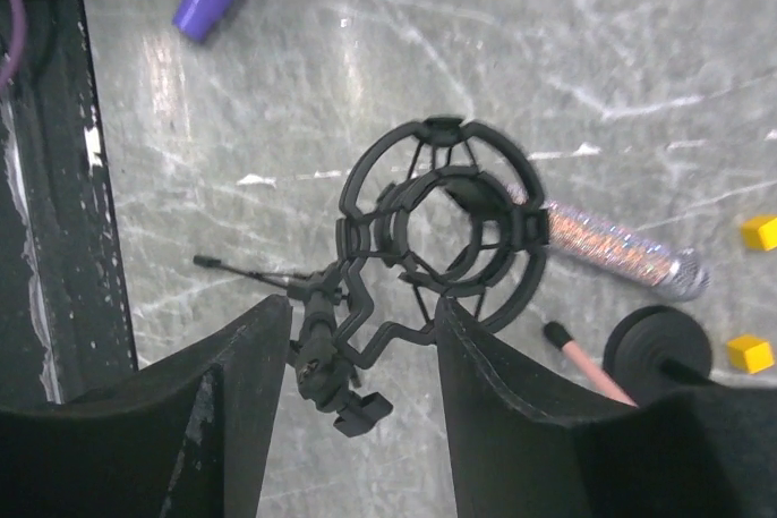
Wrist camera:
Q1. Left/right offset of the glitter mic seen at (594,240) with respect to the end effector?
[A] 0.191 m to the left [B] 0.191 m to the right
A1. [B] 0.191 m to the right

Q2. How far ahead of the fingertips is the glitter mic seen at (594,240), measured along the gripper's pointing direction?
[A] 0.134 m [B] 0.277 m [C] 0.193 m [D] 0.398 m
A2. [C] 0.193 m

Q3. Measure the sideways offset of the purple microphone seen at (201,16) from the jaws.
[A] 0.132 m to the right [B] 0.132 m to the left
A3. [B] 0.132 m to the left

Q4. how far in front of the tool tip is the purple microphone seen at (201,16), along the approach
[A] 0.092 m [B] 0.051 m [C] 0.164 m [D] 0.294 m
A4. [D] 0.294 m

